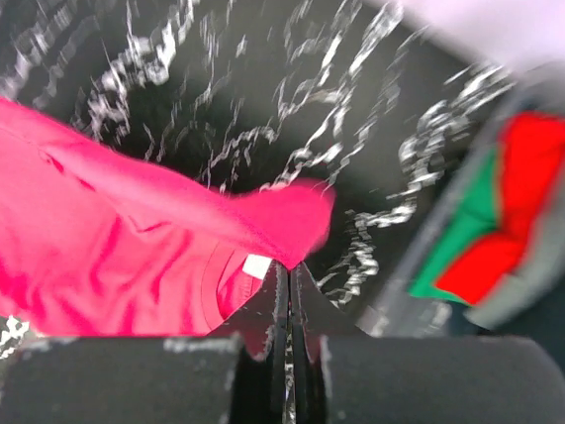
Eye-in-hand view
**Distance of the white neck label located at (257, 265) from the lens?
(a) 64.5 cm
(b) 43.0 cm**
(b)

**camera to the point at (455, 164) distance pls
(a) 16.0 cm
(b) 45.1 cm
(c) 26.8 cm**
(b)

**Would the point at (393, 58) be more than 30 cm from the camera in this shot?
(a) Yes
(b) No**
(a)

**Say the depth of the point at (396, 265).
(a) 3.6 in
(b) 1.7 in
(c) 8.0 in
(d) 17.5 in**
(d)

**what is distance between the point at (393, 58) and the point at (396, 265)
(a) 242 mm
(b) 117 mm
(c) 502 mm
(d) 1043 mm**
(a)

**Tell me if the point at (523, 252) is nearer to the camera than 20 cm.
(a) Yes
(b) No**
(b)

